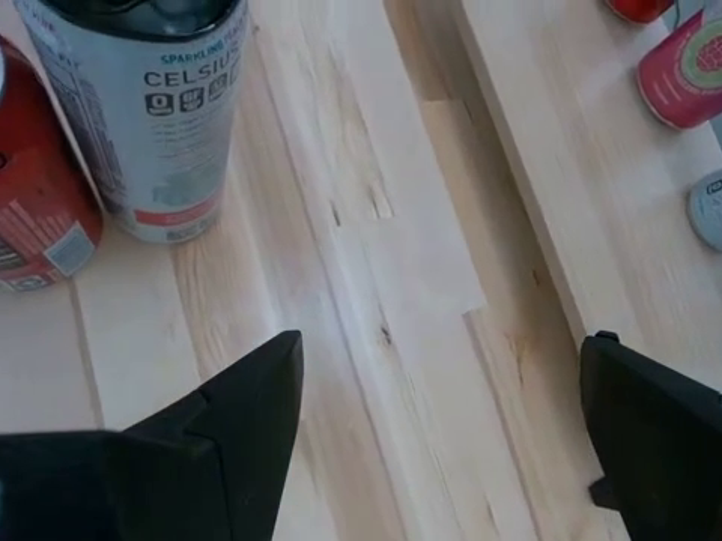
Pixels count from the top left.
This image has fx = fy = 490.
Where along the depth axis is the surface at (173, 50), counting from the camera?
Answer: 128 millimetres
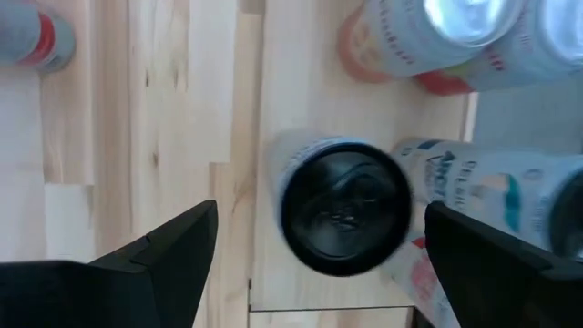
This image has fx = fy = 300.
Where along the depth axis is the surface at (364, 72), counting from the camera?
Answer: 237 millimetres
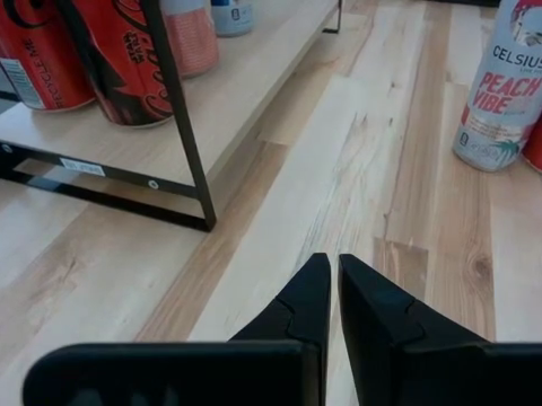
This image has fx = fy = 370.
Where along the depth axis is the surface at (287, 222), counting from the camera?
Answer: 276 millimetres
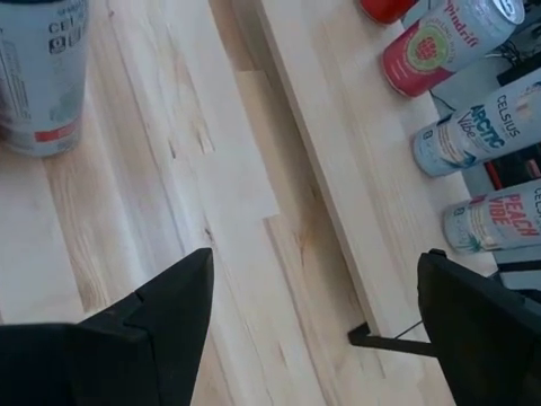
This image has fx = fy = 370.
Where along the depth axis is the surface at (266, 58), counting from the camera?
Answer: 388 millimetres
